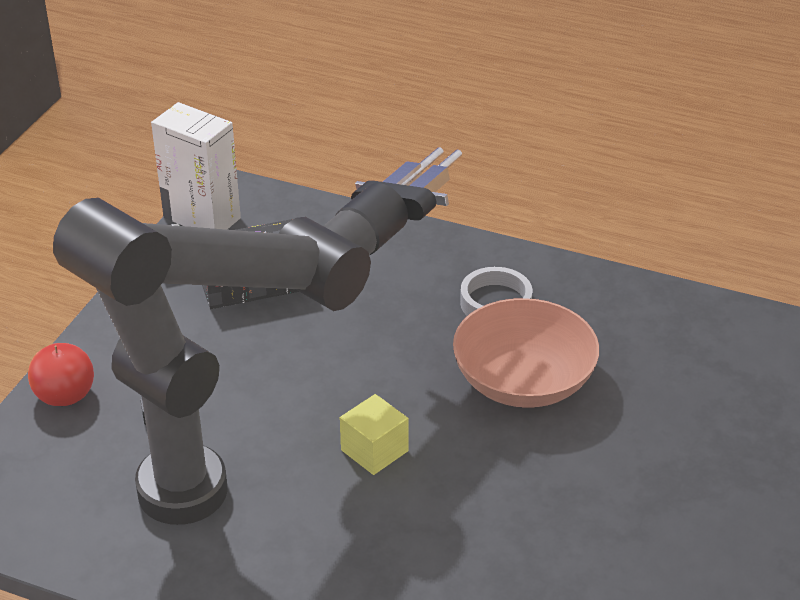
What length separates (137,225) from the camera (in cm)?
147.9

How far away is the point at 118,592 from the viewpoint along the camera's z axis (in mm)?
1668

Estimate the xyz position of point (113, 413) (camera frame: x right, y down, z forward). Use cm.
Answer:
(-34.9, 13.8, 187.8)

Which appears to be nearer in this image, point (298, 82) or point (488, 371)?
point (488, 371)

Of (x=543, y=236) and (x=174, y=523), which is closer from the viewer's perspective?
(x=174, y=523)

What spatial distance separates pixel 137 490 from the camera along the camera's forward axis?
174.4cm

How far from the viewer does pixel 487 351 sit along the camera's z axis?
1943 mm

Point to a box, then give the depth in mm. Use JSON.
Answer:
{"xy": [196, 168], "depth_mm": 2076}

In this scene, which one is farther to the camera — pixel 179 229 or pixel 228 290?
pixel 228 290

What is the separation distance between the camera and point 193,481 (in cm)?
173.1

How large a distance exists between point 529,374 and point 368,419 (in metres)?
0.243

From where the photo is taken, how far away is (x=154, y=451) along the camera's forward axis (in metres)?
1.703

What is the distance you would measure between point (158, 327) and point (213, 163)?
54.7 cm

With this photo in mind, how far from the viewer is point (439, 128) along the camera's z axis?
3.580 meters

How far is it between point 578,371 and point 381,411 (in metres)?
0.267

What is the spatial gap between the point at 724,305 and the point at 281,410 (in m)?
0.603

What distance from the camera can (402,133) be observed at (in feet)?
11.697

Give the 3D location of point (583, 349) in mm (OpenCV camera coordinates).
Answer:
(228, 61, 1917)
